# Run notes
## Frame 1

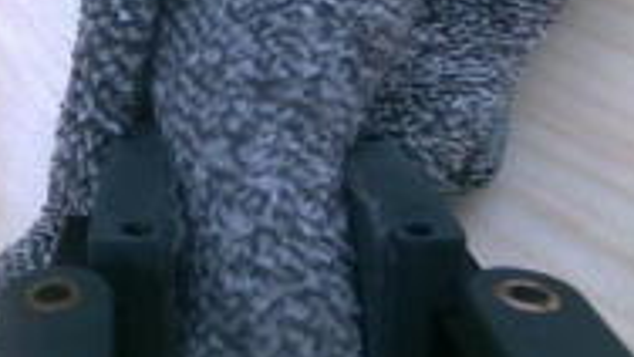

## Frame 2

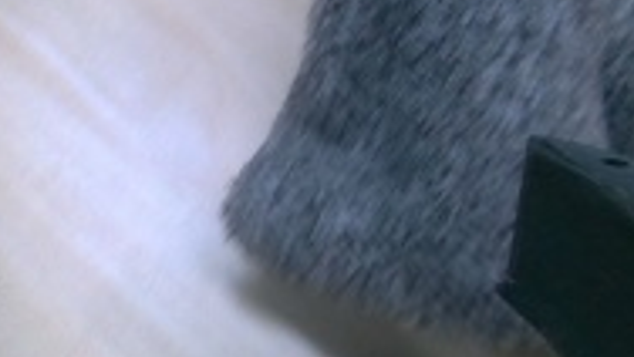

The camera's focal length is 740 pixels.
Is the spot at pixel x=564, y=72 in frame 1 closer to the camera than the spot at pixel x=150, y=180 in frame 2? yes
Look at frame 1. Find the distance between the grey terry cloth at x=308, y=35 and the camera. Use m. 0.089m
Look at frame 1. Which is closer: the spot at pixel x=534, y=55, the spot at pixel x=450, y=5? the spot at pixel x=450, y=5
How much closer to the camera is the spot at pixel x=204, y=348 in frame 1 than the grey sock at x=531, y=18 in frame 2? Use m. 0.064m
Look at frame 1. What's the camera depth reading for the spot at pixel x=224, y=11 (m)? 0.091m
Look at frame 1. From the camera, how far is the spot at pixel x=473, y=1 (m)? 0.116m
